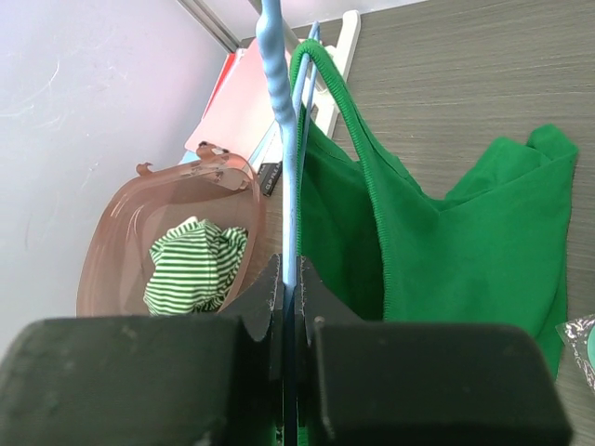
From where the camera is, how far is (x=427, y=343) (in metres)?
0.033

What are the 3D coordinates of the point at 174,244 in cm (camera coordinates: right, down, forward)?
(-18.6, 3.3, 54.3)

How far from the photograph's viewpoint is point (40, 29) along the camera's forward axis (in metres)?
0.617

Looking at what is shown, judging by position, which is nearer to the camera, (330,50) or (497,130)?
(497,130)

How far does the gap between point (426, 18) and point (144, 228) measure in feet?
2.226

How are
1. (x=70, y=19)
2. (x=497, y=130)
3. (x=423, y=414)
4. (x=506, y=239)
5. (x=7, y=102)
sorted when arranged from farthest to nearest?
(x=70, y=19) → (x=7, y=102) → (x=497, y=130) → (x=506, y=239) → (x=423, y=414)

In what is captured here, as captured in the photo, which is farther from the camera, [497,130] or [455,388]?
[497,130]

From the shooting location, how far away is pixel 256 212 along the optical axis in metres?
0.529

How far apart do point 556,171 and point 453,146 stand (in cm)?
13.2

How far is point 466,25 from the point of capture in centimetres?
56.2

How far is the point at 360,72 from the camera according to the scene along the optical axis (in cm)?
64.6

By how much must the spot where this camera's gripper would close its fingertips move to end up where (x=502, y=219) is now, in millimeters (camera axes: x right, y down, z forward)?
(241, -21, 273)

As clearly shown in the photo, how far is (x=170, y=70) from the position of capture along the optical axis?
0.815 metres

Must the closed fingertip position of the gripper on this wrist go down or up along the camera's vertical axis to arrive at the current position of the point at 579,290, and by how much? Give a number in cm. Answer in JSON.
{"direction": "down", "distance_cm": 5.2}

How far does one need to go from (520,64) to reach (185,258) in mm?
540

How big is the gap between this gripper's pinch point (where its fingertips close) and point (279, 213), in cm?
48.4

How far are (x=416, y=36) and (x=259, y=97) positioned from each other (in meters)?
0.318

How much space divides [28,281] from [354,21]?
2.530ft

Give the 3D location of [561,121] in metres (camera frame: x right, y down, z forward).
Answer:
(0.319, -0.123, 0.437)

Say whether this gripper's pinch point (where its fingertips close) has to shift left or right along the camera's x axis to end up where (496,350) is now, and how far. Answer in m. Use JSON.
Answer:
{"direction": "right", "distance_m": 0.021}

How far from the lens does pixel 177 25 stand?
808 millimetres

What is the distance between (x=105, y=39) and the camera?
0.699 metres

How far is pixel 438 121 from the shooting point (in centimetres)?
52.8

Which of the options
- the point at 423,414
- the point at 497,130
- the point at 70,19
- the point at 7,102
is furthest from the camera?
the point at 70,19

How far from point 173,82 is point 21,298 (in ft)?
1.758

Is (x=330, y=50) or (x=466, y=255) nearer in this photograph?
(x=466, y=255)

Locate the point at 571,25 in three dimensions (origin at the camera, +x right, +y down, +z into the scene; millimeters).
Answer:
(356, -258, 472)
